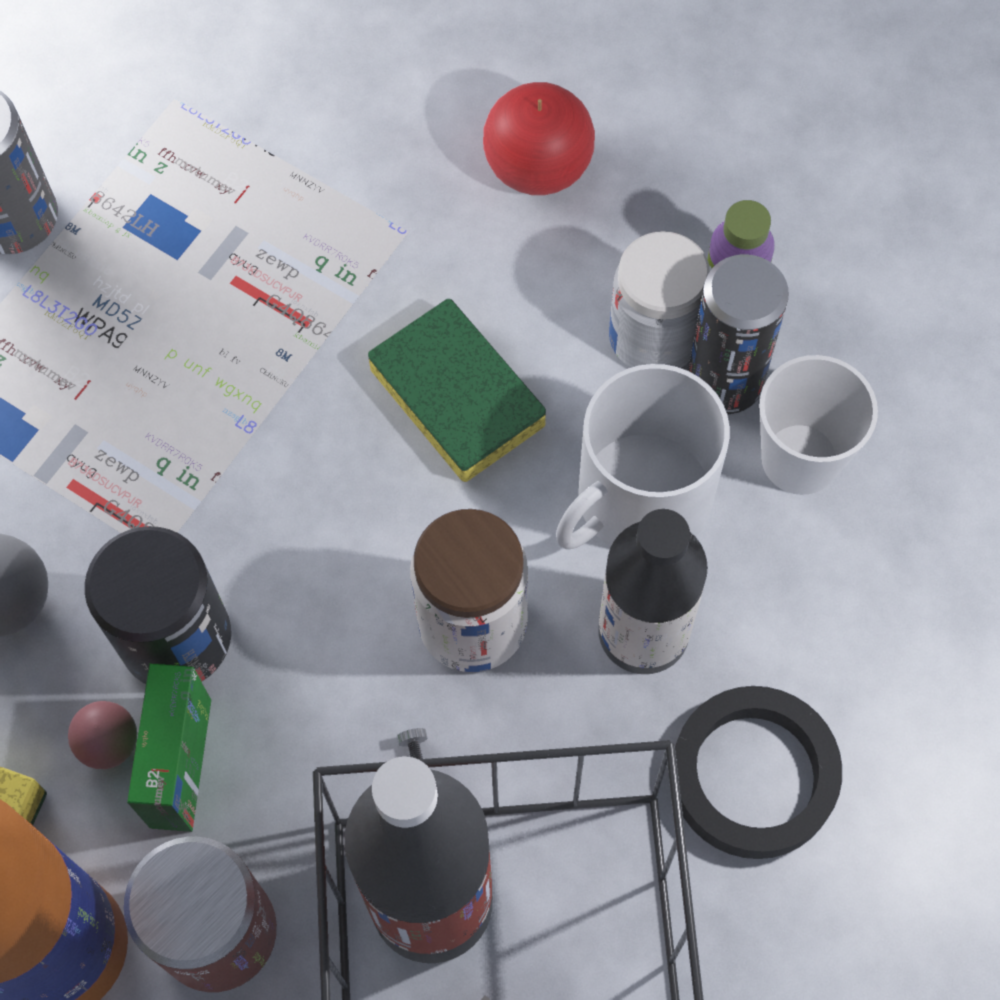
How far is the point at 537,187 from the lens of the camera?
1.291 meters

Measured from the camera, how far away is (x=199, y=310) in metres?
1.297

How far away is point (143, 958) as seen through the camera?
1127 millimetres

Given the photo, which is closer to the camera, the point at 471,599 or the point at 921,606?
the point at 471,599

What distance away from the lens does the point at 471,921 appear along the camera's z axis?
104.8 centimetres

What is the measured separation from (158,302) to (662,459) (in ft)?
1.224

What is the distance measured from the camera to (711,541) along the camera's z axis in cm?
122.8

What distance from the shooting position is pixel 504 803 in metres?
1.162

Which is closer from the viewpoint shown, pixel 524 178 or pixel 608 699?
pixel 608 699

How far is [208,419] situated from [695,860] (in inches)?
17.46

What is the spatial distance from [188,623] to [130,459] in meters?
0.196

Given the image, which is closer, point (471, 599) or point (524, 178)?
point (471, 599)

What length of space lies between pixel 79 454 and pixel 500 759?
1.331ft

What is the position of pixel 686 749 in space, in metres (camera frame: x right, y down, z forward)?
(0.117, 0.156, 1.149)

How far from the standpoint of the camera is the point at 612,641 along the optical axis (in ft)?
3.814

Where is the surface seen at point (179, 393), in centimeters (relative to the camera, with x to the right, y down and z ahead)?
(-22.2, -7.4, 127.2)

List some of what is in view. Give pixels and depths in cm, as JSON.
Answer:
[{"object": "mug", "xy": [647, 452], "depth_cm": 124.8}, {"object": "jar", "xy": [657, 300], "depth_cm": 118.9}]

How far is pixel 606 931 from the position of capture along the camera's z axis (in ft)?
3.711
